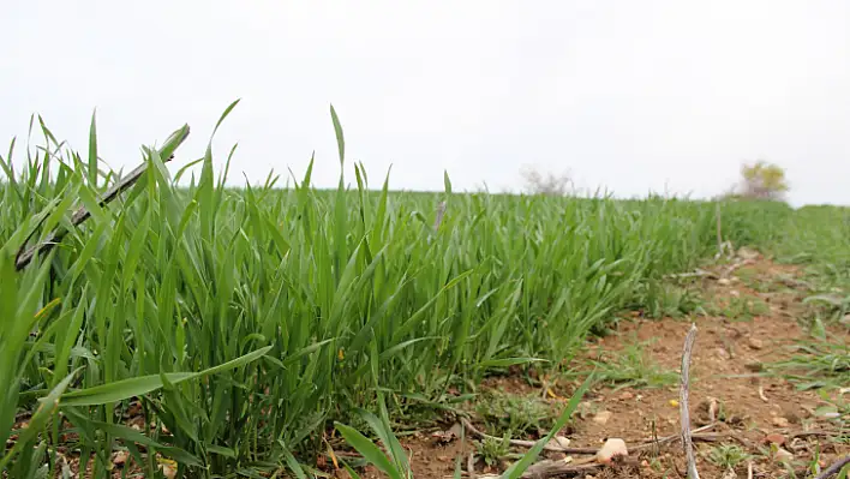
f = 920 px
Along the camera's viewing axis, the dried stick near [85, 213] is 94 cm out.
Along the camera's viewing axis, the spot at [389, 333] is 113 cm out.
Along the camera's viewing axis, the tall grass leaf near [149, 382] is 78 cm out.
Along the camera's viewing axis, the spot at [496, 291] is 140 cm out.
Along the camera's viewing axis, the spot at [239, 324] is 94 cm out.
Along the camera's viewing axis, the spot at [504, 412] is 127 cm out.
